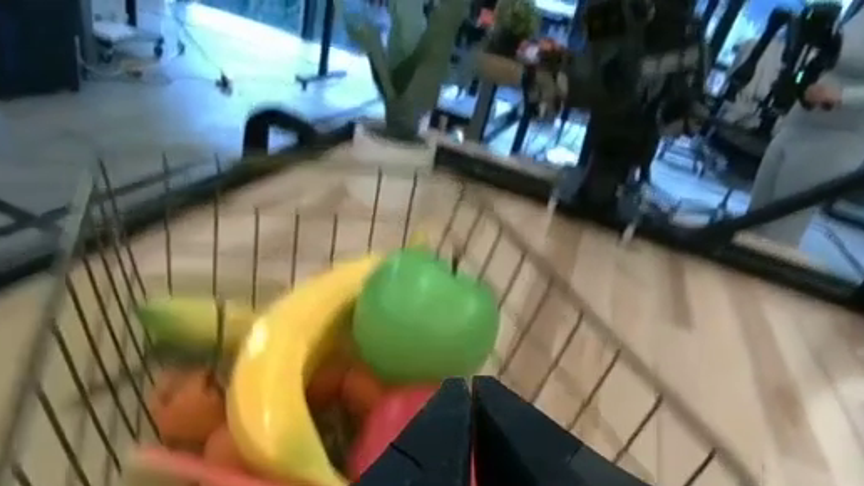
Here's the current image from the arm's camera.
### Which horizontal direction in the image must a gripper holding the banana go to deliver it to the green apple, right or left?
Right.

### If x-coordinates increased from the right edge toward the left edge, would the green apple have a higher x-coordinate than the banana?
No.

